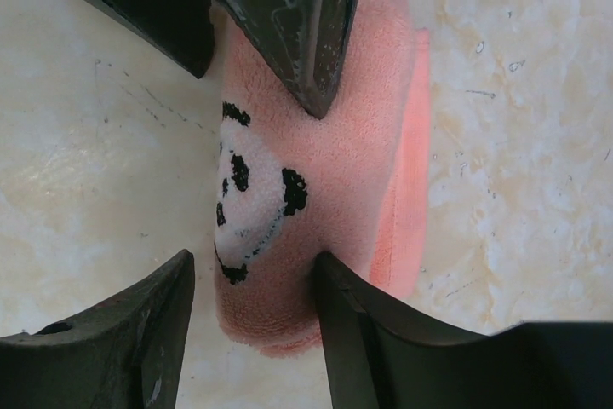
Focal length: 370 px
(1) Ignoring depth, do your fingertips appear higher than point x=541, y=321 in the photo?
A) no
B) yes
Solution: B)
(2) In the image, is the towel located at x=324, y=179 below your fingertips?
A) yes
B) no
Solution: B)
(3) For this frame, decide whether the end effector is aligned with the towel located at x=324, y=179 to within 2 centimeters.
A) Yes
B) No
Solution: B)
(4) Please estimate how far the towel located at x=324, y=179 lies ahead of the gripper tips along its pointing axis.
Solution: 7 millimeters
